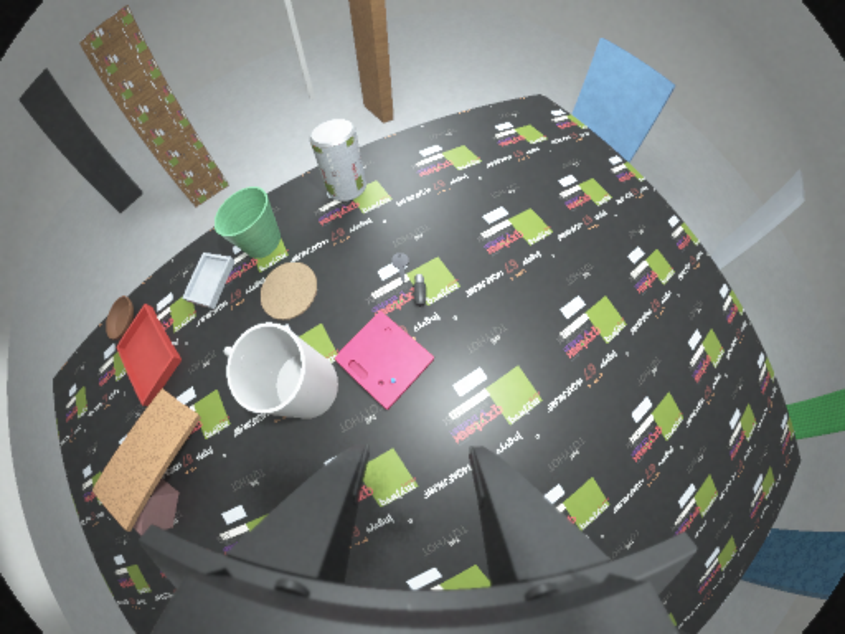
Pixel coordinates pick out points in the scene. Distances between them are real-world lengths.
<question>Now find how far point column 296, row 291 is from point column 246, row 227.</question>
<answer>15.2 cm.</answer>
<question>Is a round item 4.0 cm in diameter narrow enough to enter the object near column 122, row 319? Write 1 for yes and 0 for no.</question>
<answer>1</answer>
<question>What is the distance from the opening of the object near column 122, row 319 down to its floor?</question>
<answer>1.8 cm.</answer>
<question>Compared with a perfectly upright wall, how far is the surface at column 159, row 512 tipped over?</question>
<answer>0 deg.</answer>
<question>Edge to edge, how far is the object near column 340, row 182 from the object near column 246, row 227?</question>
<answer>8.6 cm.</answer>
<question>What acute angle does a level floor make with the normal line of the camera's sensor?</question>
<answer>70 deg.</answer>
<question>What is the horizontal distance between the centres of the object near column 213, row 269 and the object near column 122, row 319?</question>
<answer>23.0 cm.</answer>
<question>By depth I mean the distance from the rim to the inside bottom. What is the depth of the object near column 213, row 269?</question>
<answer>1.0 cm.</answer>
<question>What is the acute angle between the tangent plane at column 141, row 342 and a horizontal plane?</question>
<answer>1 deg.</answer>
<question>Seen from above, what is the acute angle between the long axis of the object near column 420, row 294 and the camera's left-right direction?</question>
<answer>87 deg.</answer>
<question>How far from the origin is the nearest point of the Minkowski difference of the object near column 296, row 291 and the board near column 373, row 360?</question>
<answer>8.3 cm.</answer>
